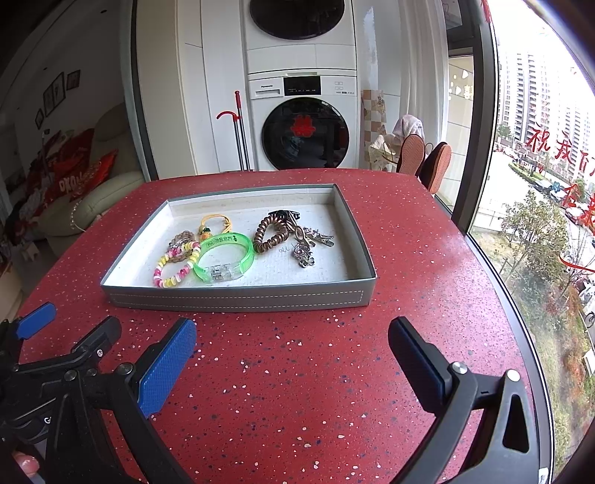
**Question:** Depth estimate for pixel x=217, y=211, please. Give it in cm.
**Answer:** Its depth is about 36.5 centimetres.

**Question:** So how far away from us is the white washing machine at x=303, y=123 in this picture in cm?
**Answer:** I'd say 111.3 centimetres.

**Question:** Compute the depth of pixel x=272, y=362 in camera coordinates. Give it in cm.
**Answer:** Depth: 16.8 centimetres.

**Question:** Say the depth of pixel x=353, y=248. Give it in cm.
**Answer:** About 25.3 centimetres.

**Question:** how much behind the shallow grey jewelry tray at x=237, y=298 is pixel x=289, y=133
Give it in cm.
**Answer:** Pixel x=289, y=133 sits 96.8 centimetres further back.

